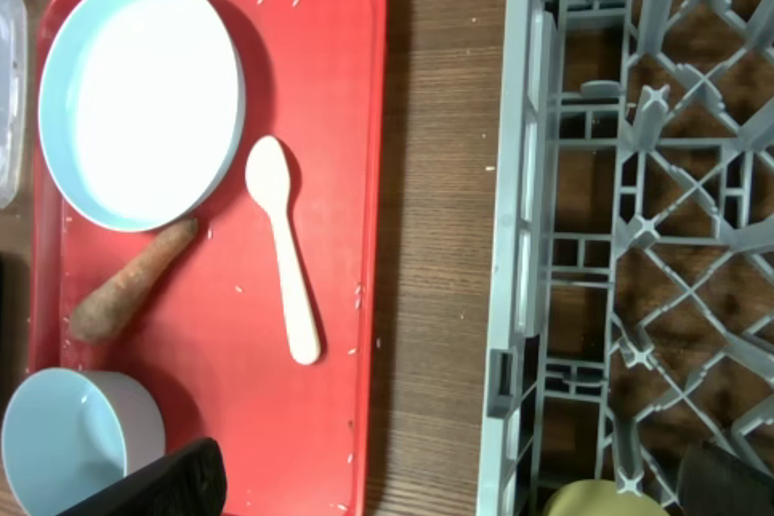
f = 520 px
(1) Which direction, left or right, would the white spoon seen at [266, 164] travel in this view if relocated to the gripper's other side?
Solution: Right.
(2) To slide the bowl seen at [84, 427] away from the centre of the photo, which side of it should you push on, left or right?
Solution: Right.
